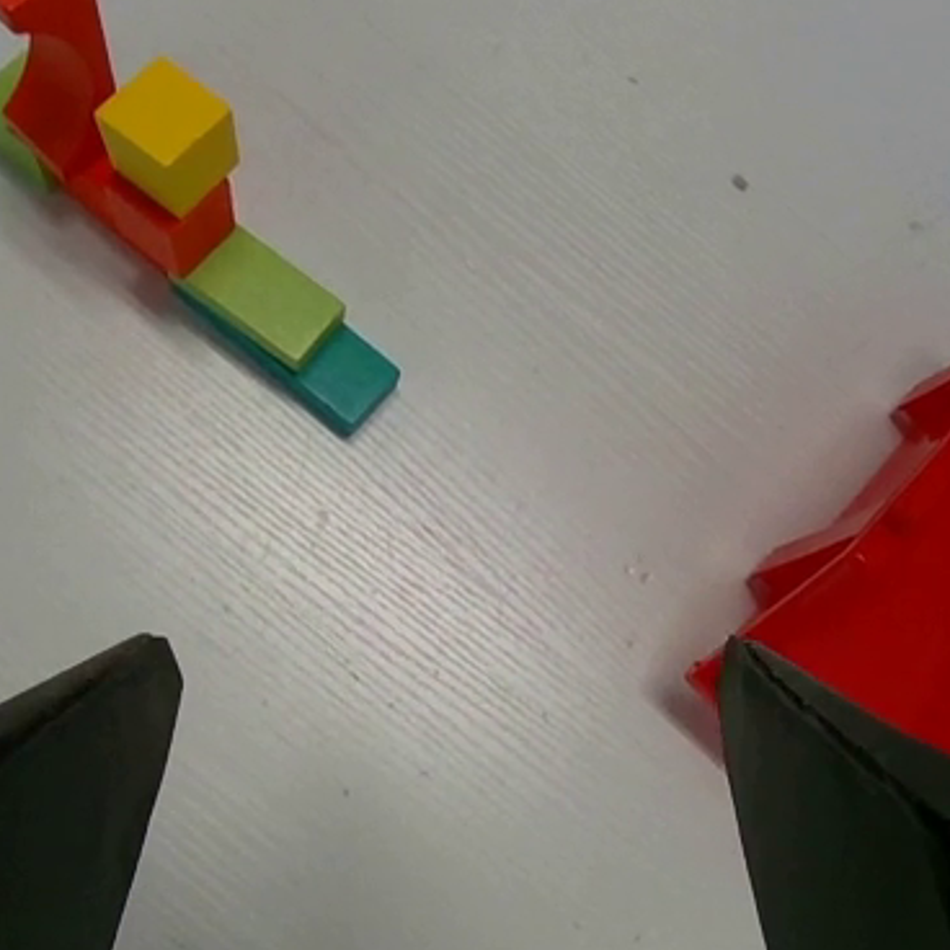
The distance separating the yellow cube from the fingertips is 18.3 centimetres.
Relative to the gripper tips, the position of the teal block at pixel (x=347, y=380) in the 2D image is higher.
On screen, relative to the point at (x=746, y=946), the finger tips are higher.
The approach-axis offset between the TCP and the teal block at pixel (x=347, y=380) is 16.2 centimetres.
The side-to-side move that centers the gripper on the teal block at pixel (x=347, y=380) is 3.9 centimetres left.
